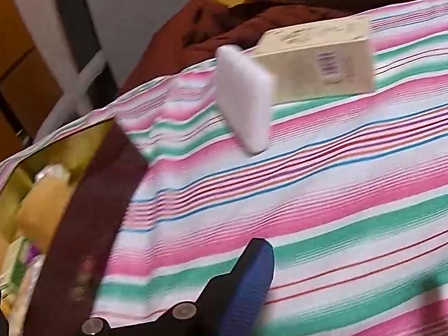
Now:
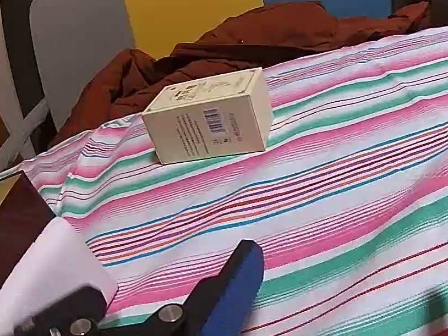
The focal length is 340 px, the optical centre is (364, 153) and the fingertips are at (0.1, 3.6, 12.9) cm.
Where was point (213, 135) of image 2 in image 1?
[327, 76]
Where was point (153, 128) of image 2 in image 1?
[267, 69]
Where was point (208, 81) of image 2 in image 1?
[316, 26]
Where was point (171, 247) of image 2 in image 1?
[296, 182]
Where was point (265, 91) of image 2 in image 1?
[375, 36]
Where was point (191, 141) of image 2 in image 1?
[305, 81]
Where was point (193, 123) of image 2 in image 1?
[308, 65]
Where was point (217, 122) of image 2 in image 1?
[332, 65]
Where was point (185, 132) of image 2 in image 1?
[299, 73]
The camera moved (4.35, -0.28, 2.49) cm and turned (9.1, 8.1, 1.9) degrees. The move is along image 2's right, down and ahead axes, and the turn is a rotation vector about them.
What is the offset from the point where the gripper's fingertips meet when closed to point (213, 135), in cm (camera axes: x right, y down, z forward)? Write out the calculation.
In image 1: (327, 76)
Lens distortion: too large to triangulate
Depth by eye ≈ 23.5 cm
Right of the camera ≈ -11.2 cm
Down from the camera ≈ -1.4 cm
From the fingertips = (right, down, depth) − fingertips = (-11.2, -1.4, 23.5) − (0.1, 3.6, 12.9) = (-11.3, -5.0, 10.6) cm
If I closed now, would that point be between the fingertips? no
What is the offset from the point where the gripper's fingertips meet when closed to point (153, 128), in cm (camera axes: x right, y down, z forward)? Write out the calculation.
In image 1: (267, 69)
Lens distortion: too large to triangulate
Depth by eye ≈ 22.4 cm
Right of the camera ≈ -16.2 cm
Down from the camera ≈ -1.9 cm
From the fingertips = (right, down, depth) − fingertips = (-16.2, -1.9, 22.4) − (0.1, 3.6, 12.9) = (-16.3, -5.5, 9.5) cm
If I closed now, would that point be between the fingertips? no
